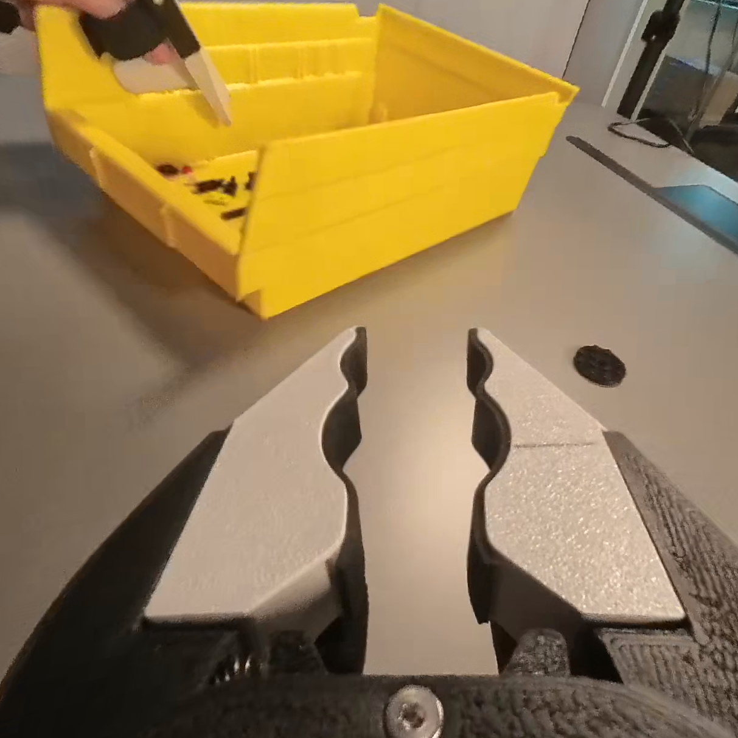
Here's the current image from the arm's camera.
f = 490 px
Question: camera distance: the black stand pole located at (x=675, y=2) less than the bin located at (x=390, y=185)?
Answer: no

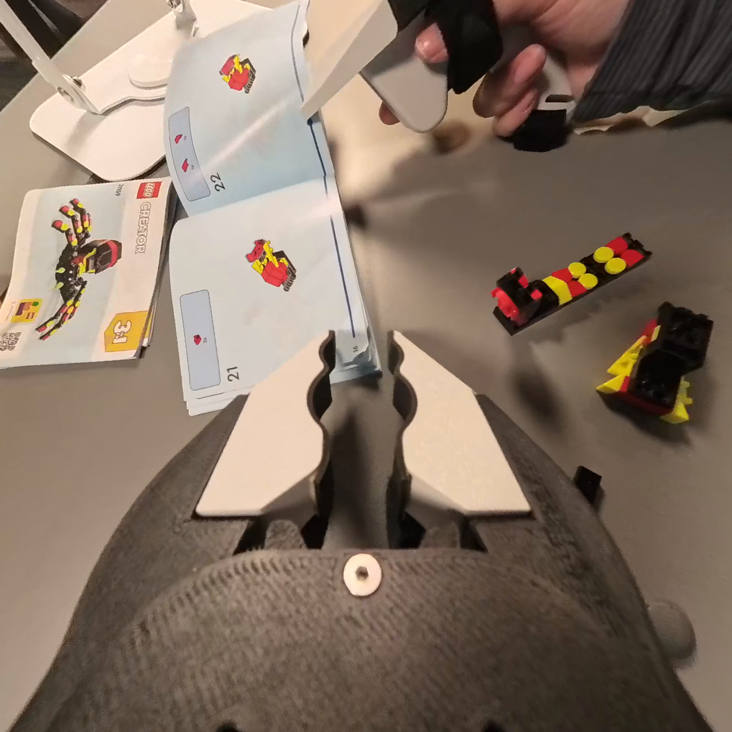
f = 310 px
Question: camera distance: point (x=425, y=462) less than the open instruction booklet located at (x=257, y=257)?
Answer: yes

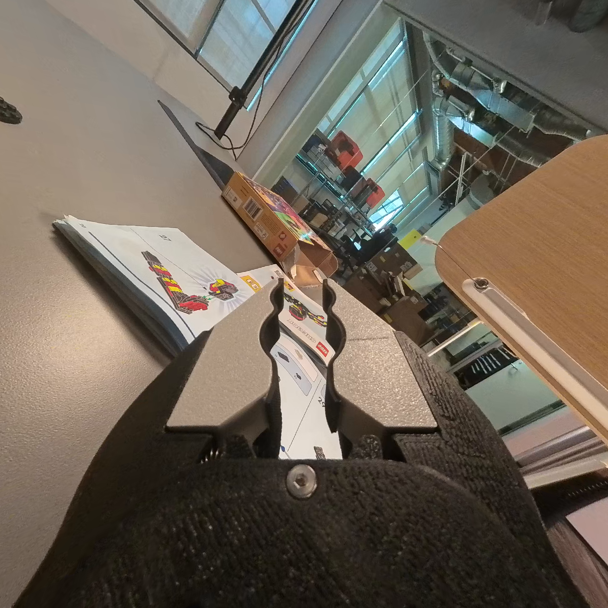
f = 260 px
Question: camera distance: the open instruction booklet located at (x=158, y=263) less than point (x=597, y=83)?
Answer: yes

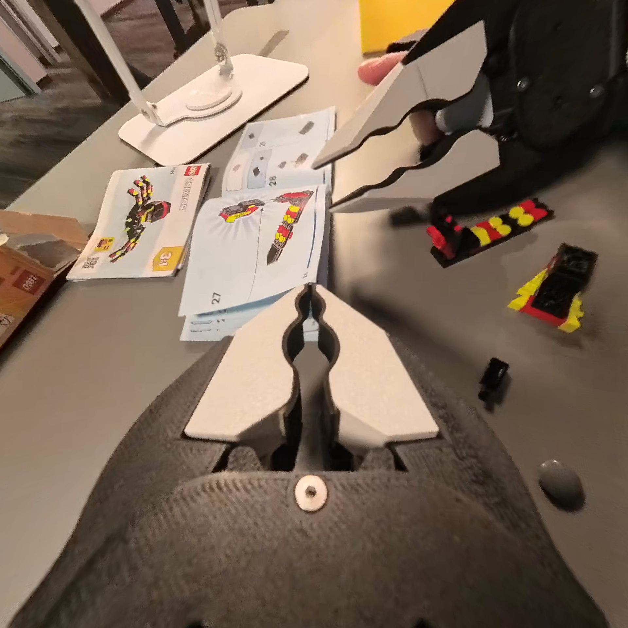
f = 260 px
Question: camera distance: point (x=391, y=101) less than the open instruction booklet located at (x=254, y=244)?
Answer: yes

